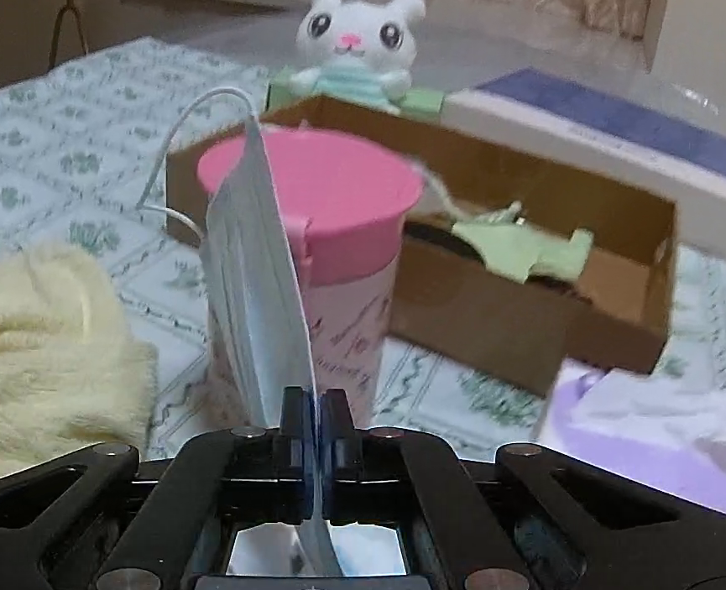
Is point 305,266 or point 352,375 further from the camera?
point 352,375

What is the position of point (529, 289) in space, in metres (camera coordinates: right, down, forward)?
(0.088, -0.002, 0.326)

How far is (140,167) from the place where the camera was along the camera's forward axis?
1.738 ft

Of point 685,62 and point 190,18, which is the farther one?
point 190,18

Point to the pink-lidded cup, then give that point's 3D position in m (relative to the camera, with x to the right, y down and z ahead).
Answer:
(339, 211), at (-0.009, -0.031, 0.233)

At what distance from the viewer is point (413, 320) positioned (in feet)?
1.225

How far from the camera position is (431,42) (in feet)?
3.688

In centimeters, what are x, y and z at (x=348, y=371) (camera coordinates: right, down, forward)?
(-0.6, 3.4, 27.6)

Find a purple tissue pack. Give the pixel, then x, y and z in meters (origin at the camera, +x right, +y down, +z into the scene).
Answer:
[692, 429], at (0.136, 0.057, 0.230)

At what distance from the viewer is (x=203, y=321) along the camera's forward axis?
37.3 cm

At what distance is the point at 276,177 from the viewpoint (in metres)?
0.249

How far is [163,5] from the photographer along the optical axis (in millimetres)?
1613

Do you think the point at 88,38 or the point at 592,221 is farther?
the point at 88,38

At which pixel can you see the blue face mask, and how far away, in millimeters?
(259,278), 175 millimeters

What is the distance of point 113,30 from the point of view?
1.711 metres

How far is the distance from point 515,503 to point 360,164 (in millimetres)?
200

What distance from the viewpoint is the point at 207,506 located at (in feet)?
0.260

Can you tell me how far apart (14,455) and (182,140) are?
43.2cm

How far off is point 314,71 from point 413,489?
576mm

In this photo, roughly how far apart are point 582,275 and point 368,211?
0.954 feet
